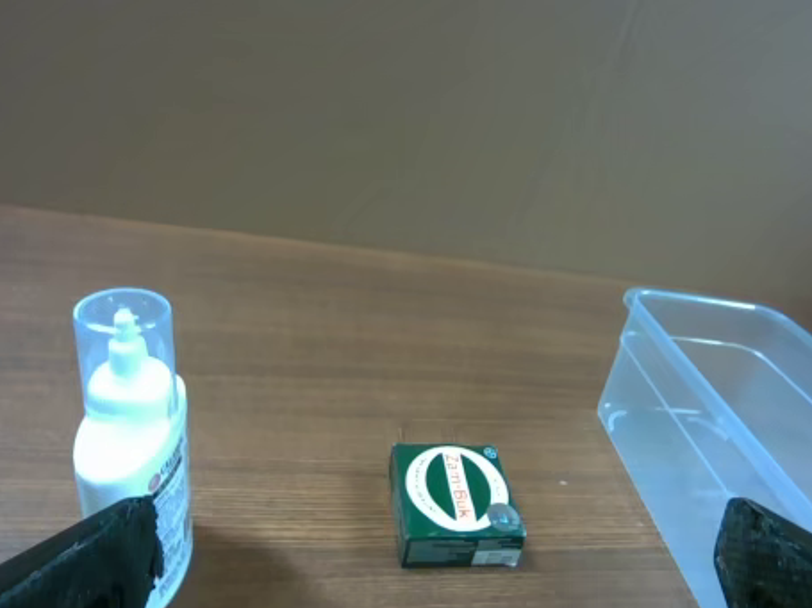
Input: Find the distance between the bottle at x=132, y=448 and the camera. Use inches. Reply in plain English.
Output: The camera is separated from the bottle at x=132, y=448 by 7.7 in.
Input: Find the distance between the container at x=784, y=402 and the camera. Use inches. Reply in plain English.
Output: The camera is separated from the container at x=784, y=402 by 16.2 in.
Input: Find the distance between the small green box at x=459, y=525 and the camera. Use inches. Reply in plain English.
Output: The camera is separated from the small green box at x=459, y=525 by 11.3 in.
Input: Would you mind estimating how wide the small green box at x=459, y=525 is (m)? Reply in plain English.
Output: Width-wise, the small green box at x=459, y=525 comes in at 0.062 m.
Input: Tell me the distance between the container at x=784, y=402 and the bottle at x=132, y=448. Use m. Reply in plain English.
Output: Straight-line distance, the container at x=784, y=402 to the bottle at x=132, y=448: 0.410 m.
